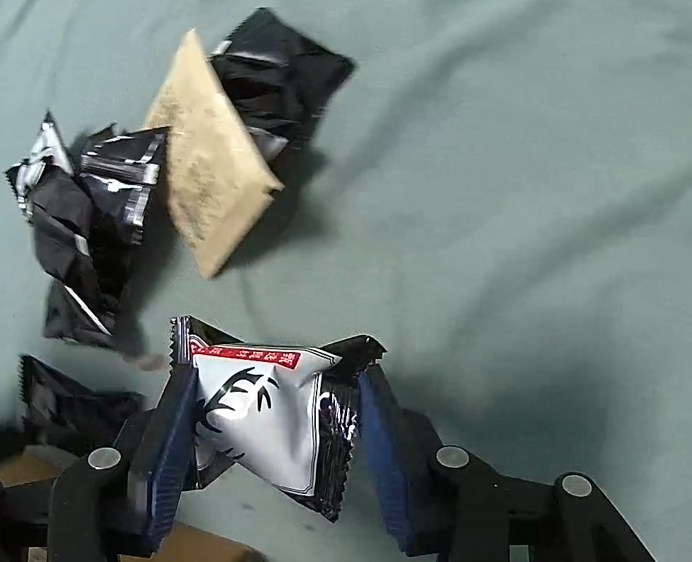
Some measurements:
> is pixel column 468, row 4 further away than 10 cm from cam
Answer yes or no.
yes
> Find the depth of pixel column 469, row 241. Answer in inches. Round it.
7 in
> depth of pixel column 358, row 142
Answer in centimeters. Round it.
18 cm
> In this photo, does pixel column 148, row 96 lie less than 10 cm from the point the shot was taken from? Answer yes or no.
no
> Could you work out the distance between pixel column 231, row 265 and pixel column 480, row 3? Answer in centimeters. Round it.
17 cm
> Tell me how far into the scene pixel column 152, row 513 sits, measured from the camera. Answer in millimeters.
65 mm
